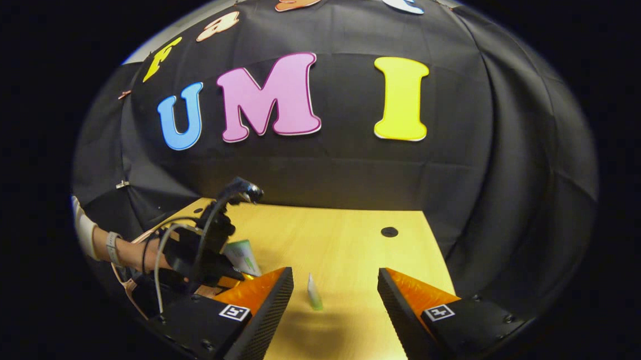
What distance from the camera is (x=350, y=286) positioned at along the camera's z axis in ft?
1.018

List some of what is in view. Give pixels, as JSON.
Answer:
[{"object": "green-capped tube", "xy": [314, 292]}]

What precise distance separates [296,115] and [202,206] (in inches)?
26.78

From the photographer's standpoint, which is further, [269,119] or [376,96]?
[269,119]

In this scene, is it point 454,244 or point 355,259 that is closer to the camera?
point 355,259

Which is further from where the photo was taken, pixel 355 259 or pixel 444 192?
pixel 444 192

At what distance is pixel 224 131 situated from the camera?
1.798 feet

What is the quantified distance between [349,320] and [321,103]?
23.53 inches

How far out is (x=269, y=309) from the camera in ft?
0.246

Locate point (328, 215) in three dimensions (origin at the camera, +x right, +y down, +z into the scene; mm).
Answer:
(27, 139, 605)

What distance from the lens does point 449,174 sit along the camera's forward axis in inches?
19.16

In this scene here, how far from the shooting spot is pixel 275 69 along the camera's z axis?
435mm

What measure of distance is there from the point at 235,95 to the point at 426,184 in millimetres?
724

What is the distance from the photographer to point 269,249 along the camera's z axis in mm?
456

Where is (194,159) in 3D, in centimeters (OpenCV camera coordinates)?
(-55.4, -11.2, 63.3)

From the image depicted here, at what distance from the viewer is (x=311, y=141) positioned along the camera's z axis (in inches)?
20.81

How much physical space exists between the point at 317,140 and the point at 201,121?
0.471m

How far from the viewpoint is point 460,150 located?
1.468 feet
